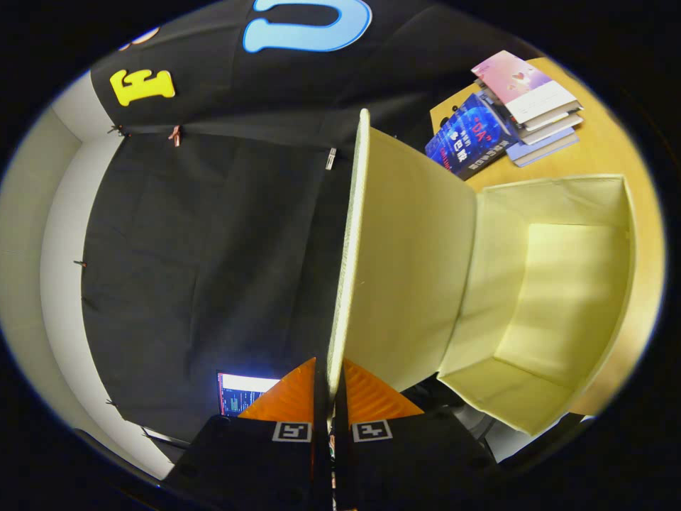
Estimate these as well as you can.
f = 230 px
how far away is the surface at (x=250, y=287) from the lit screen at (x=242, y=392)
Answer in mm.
482
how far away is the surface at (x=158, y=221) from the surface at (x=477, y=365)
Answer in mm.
1062
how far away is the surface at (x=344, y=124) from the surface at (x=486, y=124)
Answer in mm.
594
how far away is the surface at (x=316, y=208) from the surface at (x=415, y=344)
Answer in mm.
779
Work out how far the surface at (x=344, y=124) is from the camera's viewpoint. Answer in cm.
77.0
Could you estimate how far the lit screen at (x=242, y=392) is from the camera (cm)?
67.6
